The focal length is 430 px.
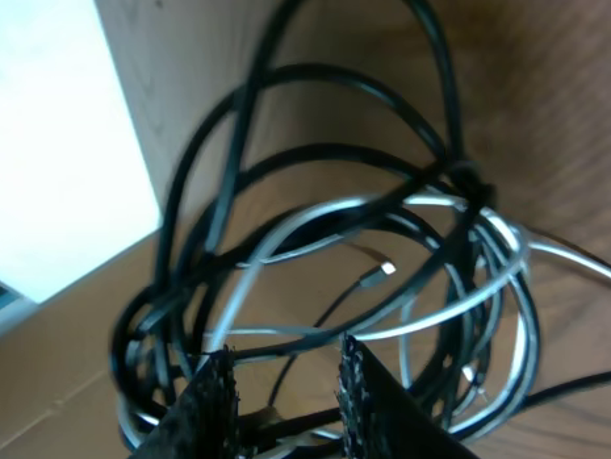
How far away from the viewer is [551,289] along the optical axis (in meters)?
0.20

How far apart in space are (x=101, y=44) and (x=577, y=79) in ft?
1.84

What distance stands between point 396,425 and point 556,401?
0.23m

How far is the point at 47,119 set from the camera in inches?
22.40

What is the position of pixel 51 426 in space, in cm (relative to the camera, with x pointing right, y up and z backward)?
(-53.2, -41.4, -85.0)

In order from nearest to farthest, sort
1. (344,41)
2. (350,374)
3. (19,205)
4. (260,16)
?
(350,374), (344,41), (260,16), (19,205)

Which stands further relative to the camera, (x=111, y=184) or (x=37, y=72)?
(x=111, y=184)

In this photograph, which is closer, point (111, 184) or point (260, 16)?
point (260, 16)

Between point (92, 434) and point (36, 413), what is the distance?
130 millimetres

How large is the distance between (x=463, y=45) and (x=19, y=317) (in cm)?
107.6

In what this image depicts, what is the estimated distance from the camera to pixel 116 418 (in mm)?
879

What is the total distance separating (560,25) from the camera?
0.444ft

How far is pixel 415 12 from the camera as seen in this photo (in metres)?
0.16

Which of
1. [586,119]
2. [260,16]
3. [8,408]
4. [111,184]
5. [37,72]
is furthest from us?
[8,408]

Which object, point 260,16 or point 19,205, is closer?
point 260,16

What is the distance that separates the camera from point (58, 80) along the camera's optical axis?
1.746 ft

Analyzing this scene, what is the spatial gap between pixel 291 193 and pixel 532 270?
202 mm

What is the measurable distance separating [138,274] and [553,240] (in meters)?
0.98

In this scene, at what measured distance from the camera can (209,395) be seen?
0.07 metres

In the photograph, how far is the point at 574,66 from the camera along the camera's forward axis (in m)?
0.14

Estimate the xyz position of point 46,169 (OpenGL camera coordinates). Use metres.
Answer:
(-0.410, 0.096, -0.641)

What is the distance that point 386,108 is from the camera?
0.700 feet

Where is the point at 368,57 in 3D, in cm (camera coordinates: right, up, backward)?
(2.9, 8.1, -20.3)
